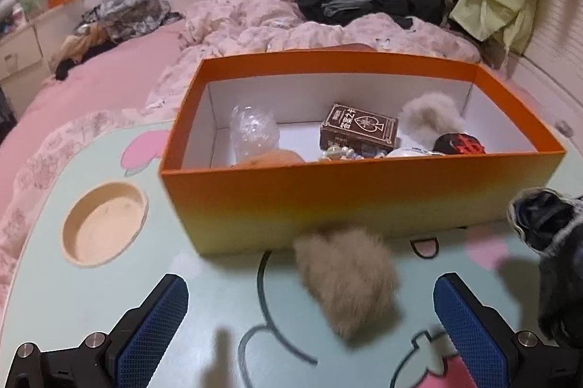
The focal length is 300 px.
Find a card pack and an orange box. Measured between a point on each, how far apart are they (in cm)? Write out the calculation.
Card pack: at (359, 130), depth ≈ 20.5 cm
Orange box: at (359, 197), depth ≈ 13.2 cm
Gap in the image plane ≈ 4.8 cm
Depth gap = 20.5 − 13.2 = 7.3 cm
Straight-line distance = √(gap in the image plane² + depth gap²) = √(4.8² + 7.3²) = 8.7 cm
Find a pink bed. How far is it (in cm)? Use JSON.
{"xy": [86, 97], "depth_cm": 63.5}
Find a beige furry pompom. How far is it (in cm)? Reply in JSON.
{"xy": [349, 278], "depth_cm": 11.0}
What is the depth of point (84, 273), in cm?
14.2
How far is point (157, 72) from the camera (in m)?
0.692
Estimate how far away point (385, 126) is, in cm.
21.3
